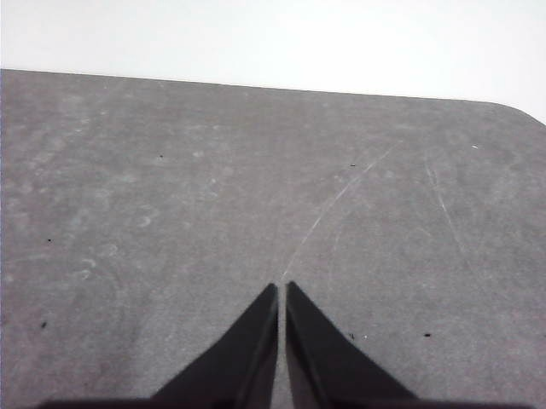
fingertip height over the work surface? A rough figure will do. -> 12 cm.
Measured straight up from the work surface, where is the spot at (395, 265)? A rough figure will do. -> 0 cm.
